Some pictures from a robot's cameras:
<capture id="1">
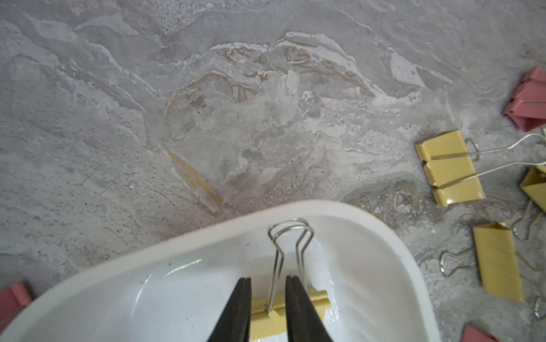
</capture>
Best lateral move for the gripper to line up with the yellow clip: right.
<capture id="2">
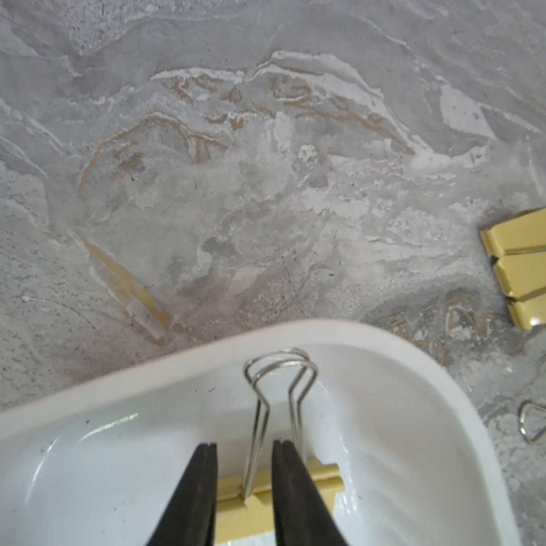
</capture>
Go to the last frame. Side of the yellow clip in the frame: right.
